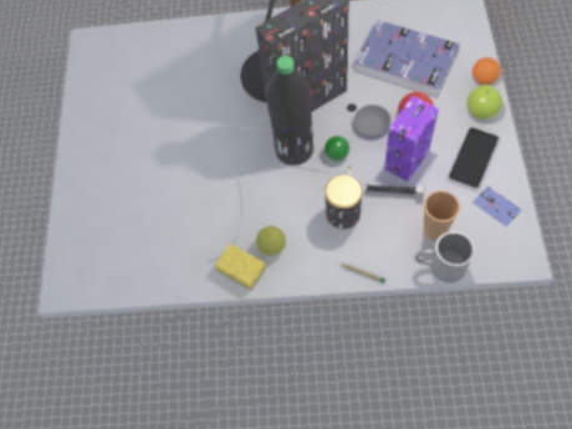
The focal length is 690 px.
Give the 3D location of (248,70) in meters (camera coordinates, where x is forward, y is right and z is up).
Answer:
(1.652, -0.091, 0.346)

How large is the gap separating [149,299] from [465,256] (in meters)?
0.647

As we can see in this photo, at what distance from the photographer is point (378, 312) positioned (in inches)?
86.09

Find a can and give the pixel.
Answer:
[343,202]

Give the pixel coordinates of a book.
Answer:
(407, 57)

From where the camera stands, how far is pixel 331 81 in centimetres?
155.1

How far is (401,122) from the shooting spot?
4.538 feet

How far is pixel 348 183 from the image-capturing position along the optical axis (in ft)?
4.578

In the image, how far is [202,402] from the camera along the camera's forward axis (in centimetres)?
209.9

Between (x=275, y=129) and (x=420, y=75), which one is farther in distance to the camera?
(x=420, y=75)

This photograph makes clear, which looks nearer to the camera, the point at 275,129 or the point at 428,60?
the point at 275,129

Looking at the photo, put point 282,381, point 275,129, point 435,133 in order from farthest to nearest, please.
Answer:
1. point 282,381
2. point 435,133
3. point 275,129

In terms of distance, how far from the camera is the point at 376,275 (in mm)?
1413

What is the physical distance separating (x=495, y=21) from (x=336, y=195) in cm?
160.6

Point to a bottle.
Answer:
[290,113]

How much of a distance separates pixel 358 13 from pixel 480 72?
1.159 ft

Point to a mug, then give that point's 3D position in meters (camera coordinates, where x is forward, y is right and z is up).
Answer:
[450,251], at (1.431, 0.335, -0.076)

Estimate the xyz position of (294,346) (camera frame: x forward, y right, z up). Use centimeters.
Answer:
(215.7, 2.4, -40.7)

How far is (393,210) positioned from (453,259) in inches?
6.28

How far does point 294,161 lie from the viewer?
5.018ft

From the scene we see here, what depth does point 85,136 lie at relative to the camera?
162.2 cm
